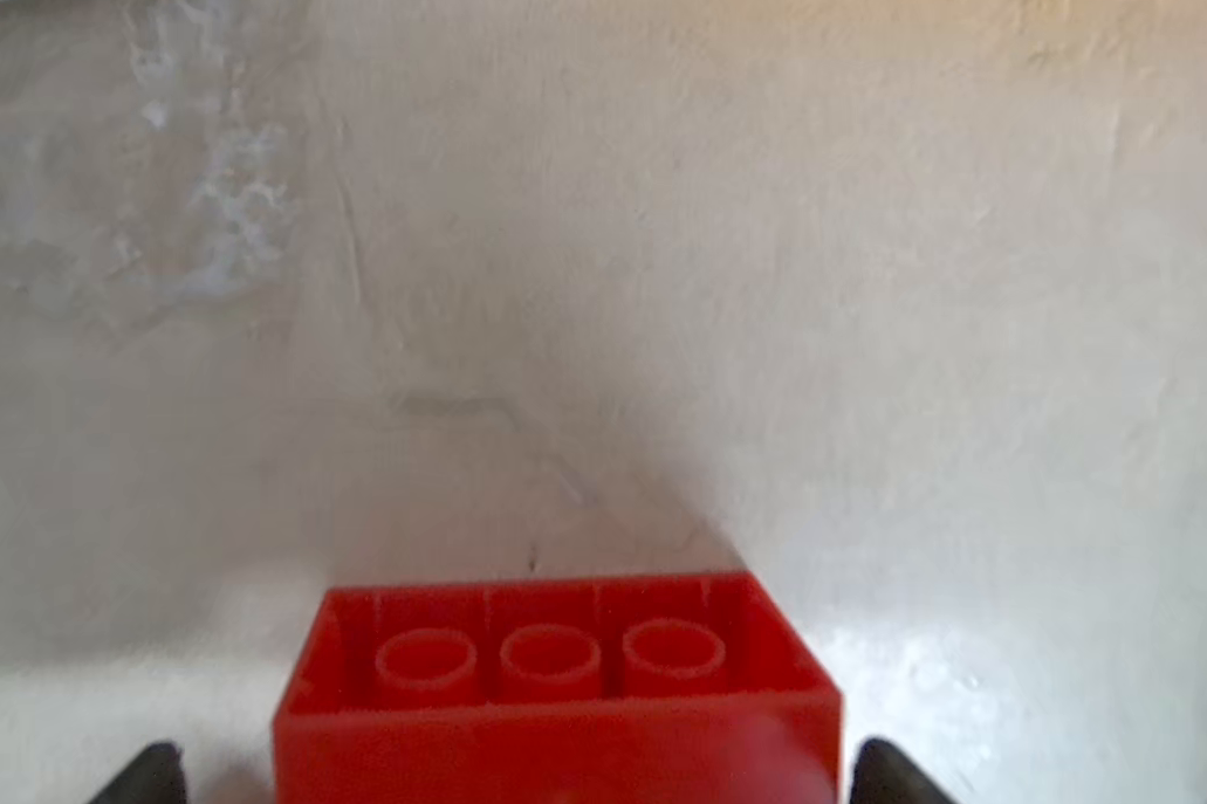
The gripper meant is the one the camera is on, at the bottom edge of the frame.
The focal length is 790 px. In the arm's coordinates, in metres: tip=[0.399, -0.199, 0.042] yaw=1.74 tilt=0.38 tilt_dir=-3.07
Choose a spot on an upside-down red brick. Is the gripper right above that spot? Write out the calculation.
Upside-down red brick: at (555, 716)
Going straight down, the gripper lands at: (509, 780)
Gap right in the picture ≈ 0.005 m
Gap up in the picture ≈ 0.010 m
Picture right, in the arm's axes = (cos(yaw), sin(yaw)) = (cos(1.74), sin(1.74)) = (-0.168, 0.986)
Picture up, in the arm's axes = (-sin(yaw), cos(yaw)) = (-0.986, -0.168)
Move = gap right · picture right + gap up · picture up = 0.005 · (-0.168, 0.986) + 0.010 · (-0.986, -0.168) = (-0.011, 0.003) m
New position = tip + move = (0.399, -0.199) + (-0.011, 0.003) = (0.388, -0.196) m
Distance to move = √((-0.011)² + 0.003²) = 0.011 m
Lined up (within 0.02 m)? 0.011 < 0.02, so yes
